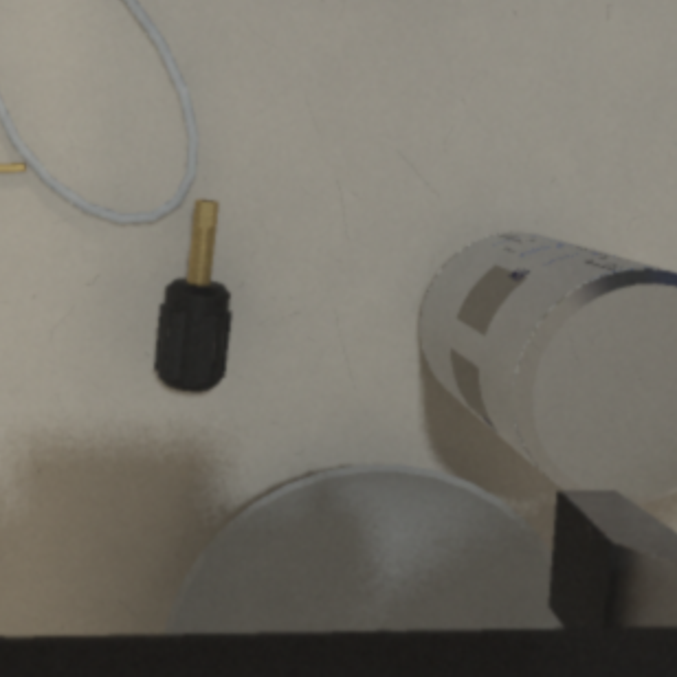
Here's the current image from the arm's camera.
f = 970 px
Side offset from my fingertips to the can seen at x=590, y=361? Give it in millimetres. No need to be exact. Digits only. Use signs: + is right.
119
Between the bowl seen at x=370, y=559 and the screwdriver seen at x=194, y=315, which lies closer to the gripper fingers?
screwdriver
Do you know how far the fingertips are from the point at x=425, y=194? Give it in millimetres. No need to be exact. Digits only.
269
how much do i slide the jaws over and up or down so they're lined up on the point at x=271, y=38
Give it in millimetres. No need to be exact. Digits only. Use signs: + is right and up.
(33, 93)
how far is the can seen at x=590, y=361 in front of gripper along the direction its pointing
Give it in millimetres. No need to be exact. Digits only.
140
